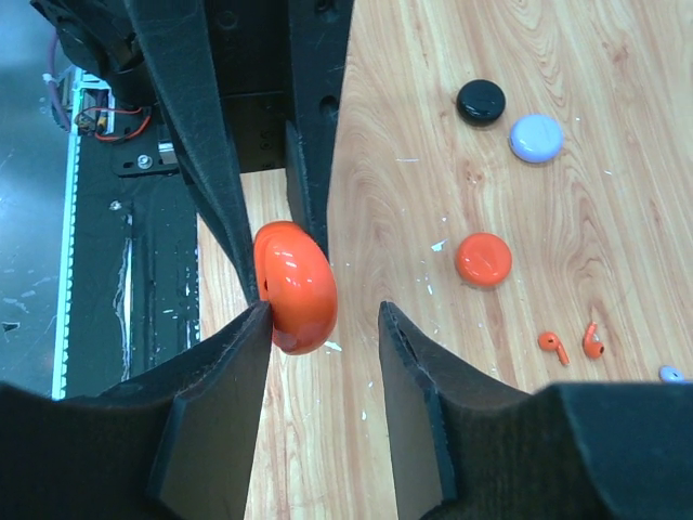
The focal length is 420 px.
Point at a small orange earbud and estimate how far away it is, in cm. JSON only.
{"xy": [549, 341], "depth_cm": 36.6}
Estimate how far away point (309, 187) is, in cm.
16.1
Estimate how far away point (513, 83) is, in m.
0.447
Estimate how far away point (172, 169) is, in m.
0.414
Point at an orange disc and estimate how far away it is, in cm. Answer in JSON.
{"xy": [484, 257], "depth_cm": 37.3}
